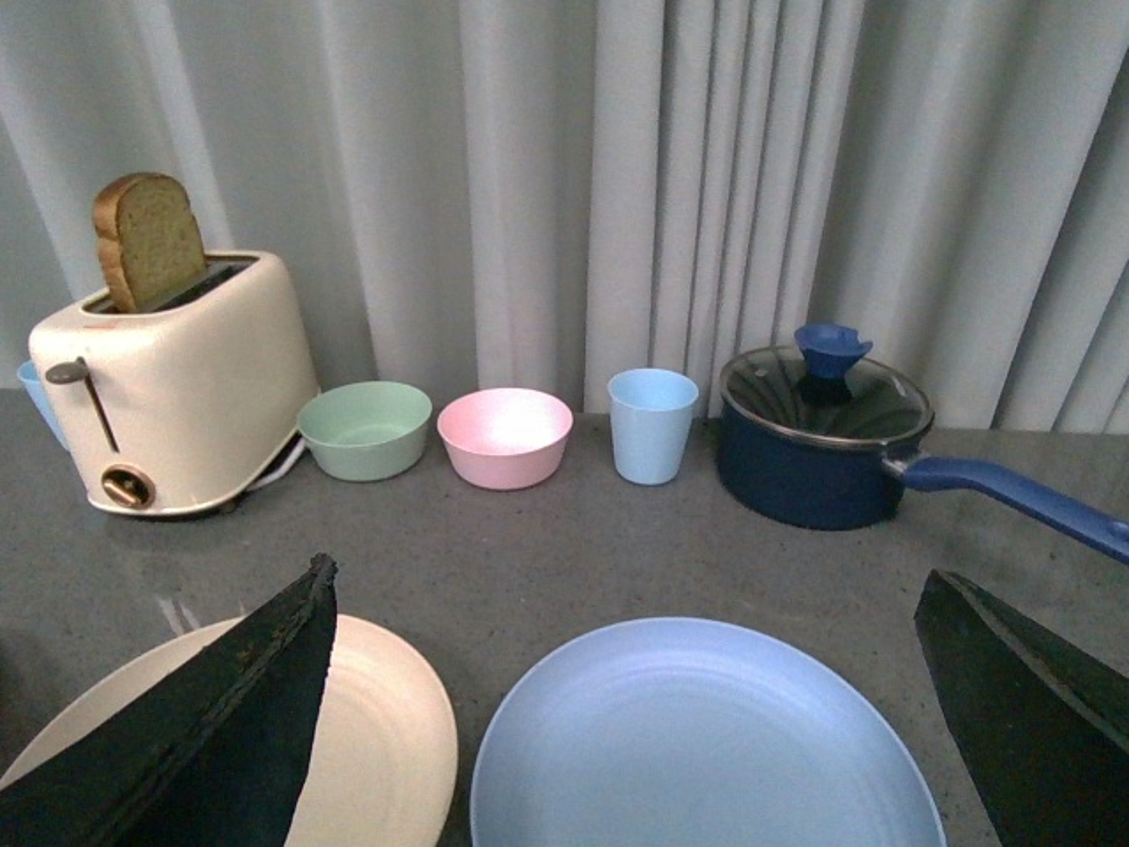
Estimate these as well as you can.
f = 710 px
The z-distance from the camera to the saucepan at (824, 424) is 20.9 inches.
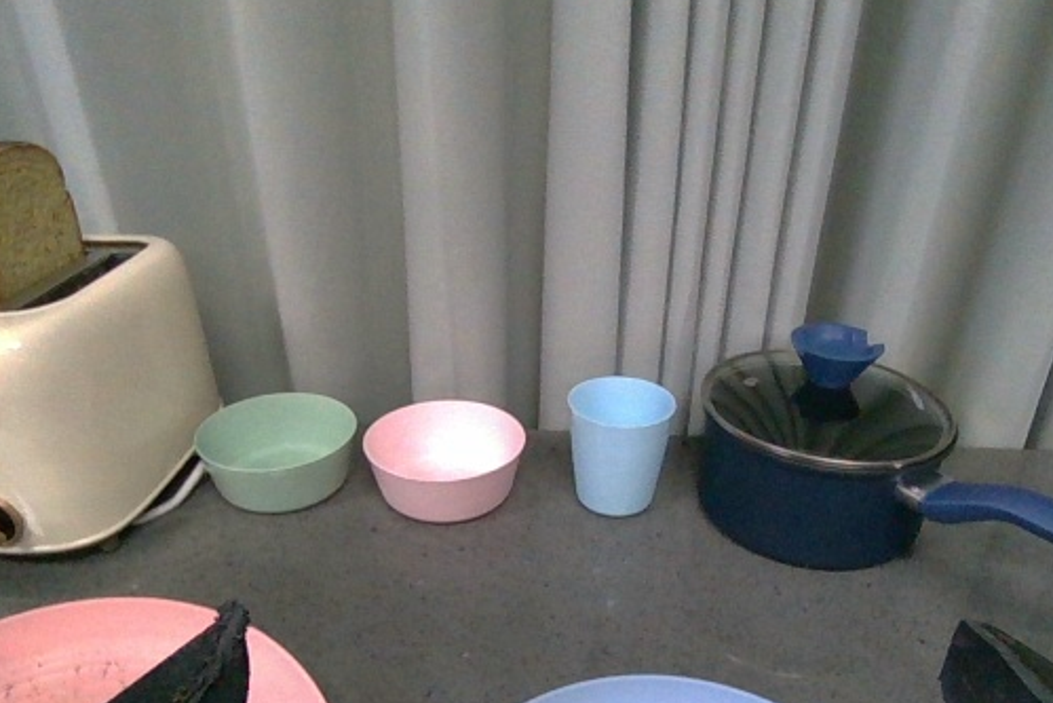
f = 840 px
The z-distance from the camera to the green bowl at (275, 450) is 26.6 inches.
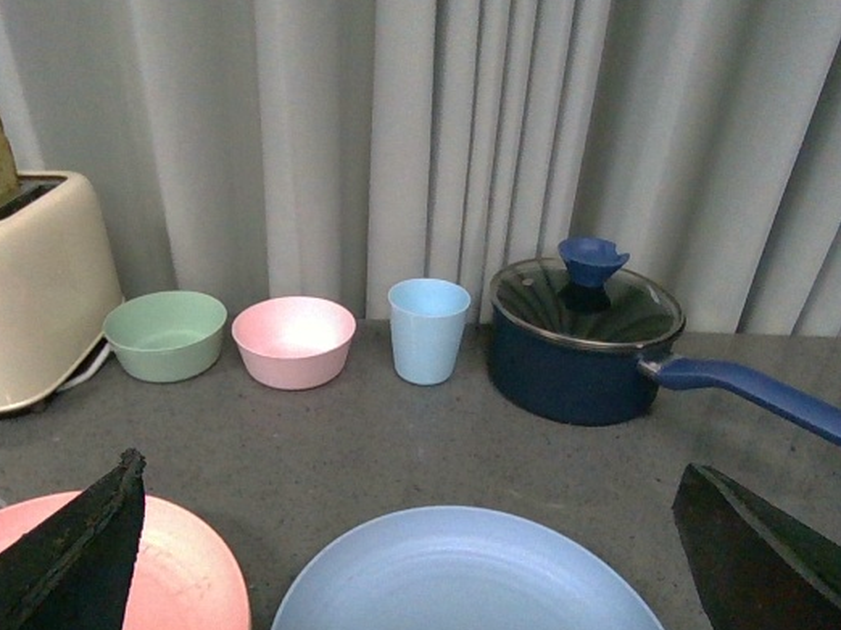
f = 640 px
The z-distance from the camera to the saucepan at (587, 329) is 20.9 inches.
